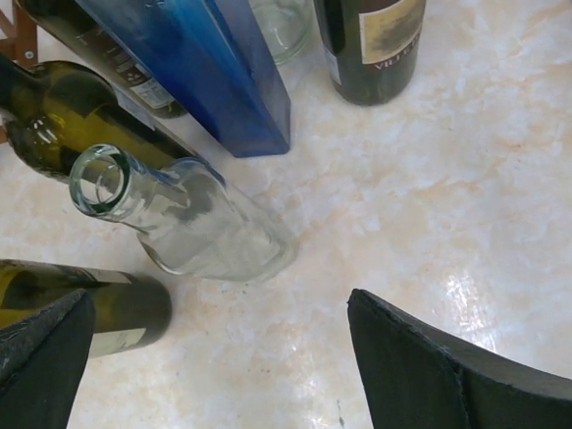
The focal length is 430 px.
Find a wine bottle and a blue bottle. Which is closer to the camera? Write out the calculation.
Wine bottle: pixel (369, 28), depth ≈ 27.0 cm
Blue bottle: pixel (193, 39), depth ≈ 22.9 cm
Compare the depths: 22.9 < 27.0
Closer to the camera: blue bottle
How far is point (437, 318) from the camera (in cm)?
35.1
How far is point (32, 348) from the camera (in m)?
0.100
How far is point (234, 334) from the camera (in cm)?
40.5
